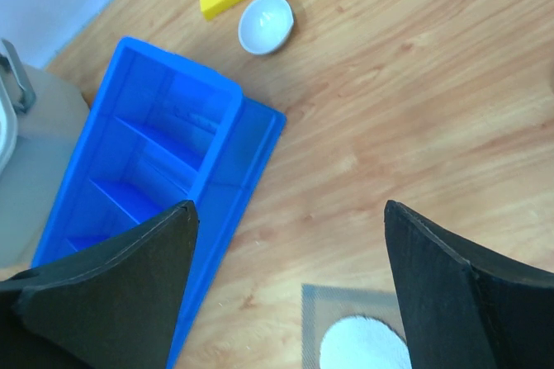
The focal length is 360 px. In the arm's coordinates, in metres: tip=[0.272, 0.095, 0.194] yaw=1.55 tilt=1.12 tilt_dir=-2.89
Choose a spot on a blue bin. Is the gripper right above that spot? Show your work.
Blue bin: at (185, 137)
Spot straight below the gripper: (389, 221)
Error right in the picture: about -0.240 m
Error up in the picture: about 0.104 m
Picture right, in the arm's axes = (cos(yaw), sin(yaw)) = (cos(1.55), sin(1.55)) = (0.021, 1.000)
Picture up, in the arm's axes = (-sin(yaw), cos(yaw)) = (-1.000, 0.021)
Move = error right * picture right + error up * picture up = -0.240 * (0.021, 1.000) + 0.104 * (-1.000, 0.021) = (-0.109, -0.238) m
Goal = tip + move = (0.272, 0.095) + (-0.109, -0.238) = (0.163, -0.143) m
Length of the move = sqrt((-0.109)^2 + (-0.238)^2) = 0.262 m
Lined up (within 0.02 m)? 0.262 >= 0.02, so no
